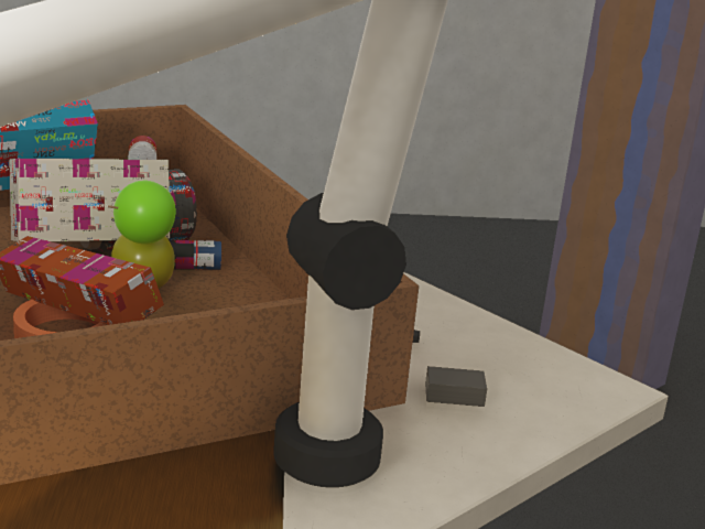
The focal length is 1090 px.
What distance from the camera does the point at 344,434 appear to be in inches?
34.61

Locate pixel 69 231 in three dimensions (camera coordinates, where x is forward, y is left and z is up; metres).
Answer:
(1.154, 0.300, 0.035)

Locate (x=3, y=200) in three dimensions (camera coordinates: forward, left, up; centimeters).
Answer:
(136.4, 43.9, 8.1)

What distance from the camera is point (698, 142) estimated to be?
2.552 meters

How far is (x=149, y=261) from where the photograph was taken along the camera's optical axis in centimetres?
113.4

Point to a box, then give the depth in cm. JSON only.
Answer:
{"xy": [73, 195], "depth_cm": 115.3}

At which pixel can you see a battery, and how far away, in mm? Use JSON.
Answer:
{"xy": [197, 255], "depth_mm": 1221}

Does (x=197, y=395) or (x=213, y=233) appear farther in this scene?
(x=213, y=233)

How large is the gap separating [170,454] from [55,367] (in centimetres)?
13.3

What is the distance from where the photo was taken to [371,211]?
2.643ft

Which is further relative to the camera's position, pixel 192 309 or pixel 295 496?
pixel 192 309

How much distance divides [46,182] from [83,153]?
0.086 m

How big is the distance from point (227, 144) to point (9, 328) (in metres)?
0.361

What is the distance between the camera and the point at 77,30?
1.763 feet

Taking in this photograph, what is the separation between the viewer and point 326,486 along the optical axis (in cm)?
87.4

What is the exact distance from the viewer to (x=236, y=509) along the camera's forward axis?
33.09 inches

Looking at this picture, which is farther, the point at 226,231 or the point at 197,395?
the point at 226,231

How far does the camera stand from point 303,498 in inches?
33.94

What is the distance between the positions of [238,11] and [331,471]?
0.402 meters
